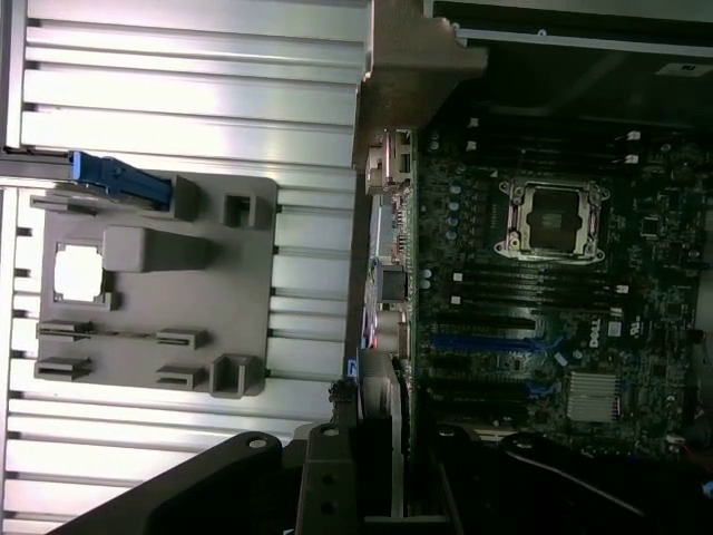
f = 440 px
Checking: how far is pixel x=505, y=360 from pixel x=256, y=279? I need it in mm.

Around 244 mm.

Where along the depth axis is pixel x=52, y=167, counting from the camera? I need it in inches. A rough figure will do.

Around 10 in.

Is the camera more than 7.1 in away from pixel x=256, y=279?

Yes.

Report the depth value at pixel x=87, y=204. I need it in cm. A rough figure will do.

Around 39 cm.

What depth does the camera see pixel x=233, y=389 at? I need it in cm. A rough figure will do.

Around 39 cm.

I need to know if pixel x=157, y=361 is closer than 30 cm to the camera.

No.

